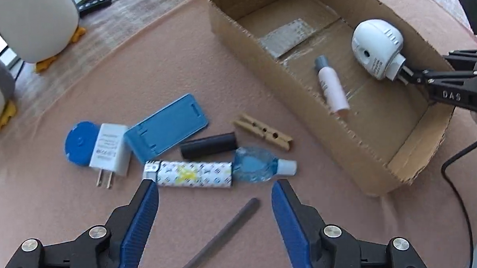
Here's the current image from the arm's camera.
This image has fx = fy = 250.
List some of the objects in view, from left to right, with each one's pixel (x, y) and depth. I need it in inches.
- blue round cap: [80, 142]; 9.2 in
- white power adapter: [110, 153]; 8.4 in
- blue plastic case: [177, 121]; 9.1 in
- white patterned tube: [181, 174]; 8.3 in
- black cylindrical tube: [196, 149]; 8.6 in
- small clear blue bottle: [251, 165]; 8.3 in
- wooden clothespin: [257, 128]; 8.7 in

